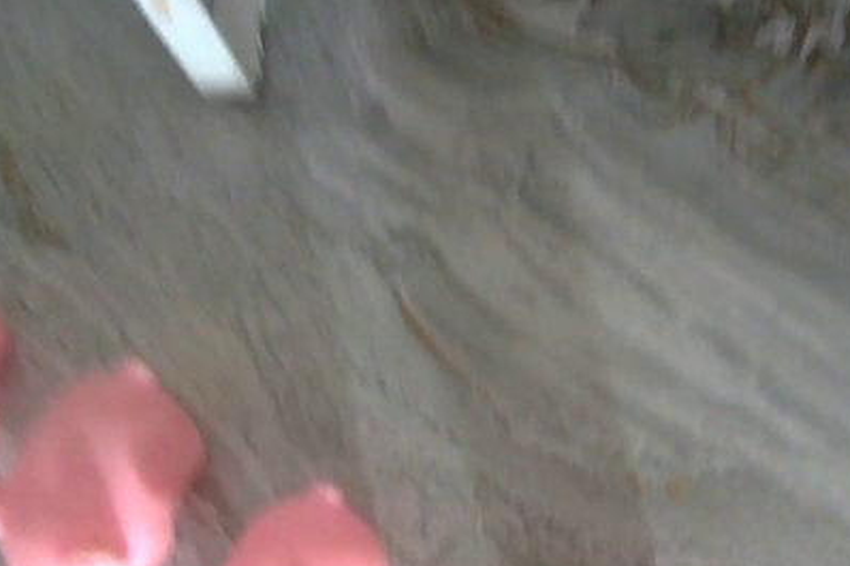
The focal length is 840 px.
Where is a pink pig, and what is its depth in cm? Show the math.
Pixel: (80, 515)
Edges: (33, 427), (159, 564)
Apparent size = sqrt((159 - 33)^2 + (564 - 427)^2) = 186 px
True size ≈ 3.5 cm
Depth = focal length * true size / apparent size = 840 * 3.5 / 186 = 15.8 cm
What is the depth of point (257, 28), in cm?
19.9
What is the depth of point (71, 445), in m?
0.152
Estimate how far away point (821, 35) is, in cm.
19.6
